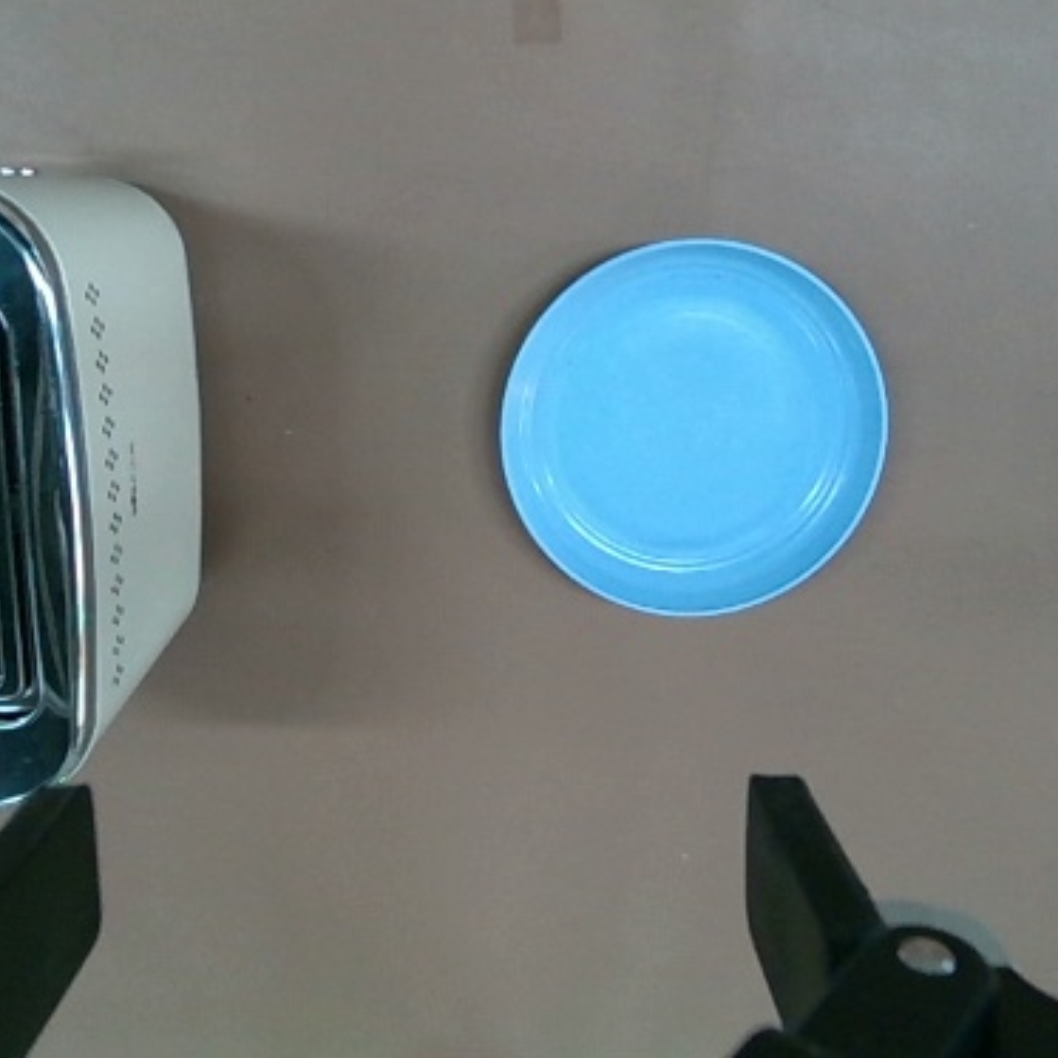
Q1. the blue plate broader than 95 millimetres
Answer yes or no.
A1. Yes.

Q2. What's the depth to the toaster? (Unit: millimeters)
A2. Approx. 390 millimetres.

